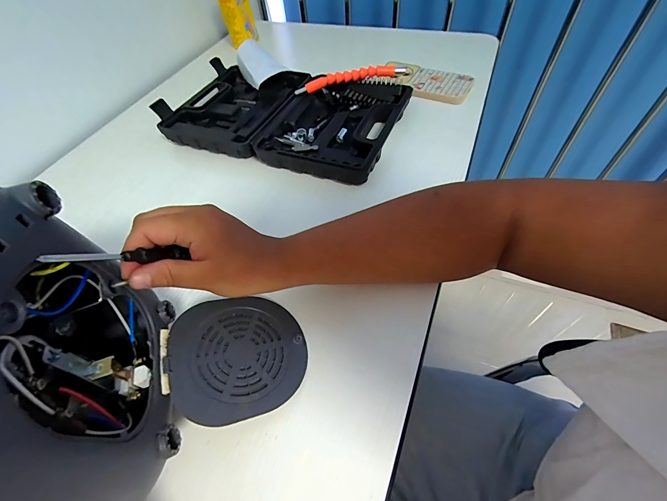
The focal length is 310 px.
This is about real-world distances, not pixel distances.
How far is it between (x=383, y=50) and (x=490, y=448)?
2.799ft

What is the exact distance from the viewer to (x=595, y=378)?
212mm

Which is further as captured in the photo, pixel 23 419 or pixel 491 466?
pixel 491 466

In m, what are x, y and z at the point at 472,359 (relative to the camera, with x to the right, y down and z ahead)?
(0.382, 0.298, 0.860)

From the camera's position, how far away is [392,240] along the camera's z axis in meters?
0.26

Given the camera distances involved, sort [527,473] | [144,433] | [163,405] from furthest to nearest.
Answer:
[527,473]
[163,405]
[144,433]

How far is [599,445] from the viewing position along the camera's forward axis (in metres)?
0.20

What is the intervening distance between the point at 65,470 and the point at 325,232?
0.686ft

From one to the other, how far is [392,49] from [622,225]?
0.75 m

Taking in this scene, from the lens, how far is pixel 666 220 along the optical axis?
0.19 metres

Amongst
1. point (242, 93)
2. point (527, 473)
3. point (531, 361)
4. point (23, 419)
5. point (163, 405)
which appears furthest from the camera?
point (242, 93)

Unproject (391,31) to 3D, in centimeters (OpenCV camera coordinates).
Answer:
(13.1, -49.8, 71.5)

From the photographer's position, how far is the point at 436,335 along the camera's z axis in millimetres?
889

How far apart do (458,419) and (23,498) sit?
1.326ft

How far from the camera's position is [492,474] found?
1.161 ft

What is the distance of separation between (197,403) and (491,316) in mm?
821

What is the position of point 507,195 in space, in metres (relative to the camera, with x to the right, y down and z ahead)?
(0.150, -0.047, 0.271)

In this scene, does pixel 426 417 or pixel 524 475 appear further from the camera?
pixel 426 417

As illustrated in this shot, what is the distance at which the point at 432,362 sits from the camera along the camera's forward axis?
2.859ft

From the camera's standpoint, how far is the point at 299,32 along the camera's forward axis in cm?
82.8

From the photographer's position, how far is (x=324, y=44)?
84.2cm

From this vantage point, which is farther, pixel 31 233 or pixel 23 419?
pixel 31 233

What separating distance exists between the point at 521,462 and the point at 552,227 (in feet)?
0.88
